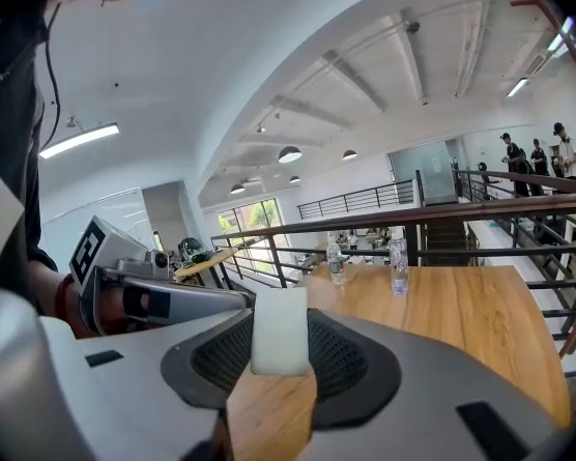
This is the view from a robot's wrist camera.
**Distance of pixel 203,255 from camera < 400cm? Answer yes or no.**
Yes

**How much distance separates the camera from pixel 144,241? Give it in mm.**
2227mm.

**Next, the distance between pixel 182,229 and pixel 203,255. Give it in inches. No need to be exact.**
About 120in apart.

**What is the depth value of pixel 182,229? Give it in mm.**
Around 4325mm.

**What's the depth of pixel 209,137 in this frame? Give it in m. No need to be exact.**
The depth is 1.88m.

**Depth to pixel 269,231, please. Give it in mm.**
About 1580mm from the camera.

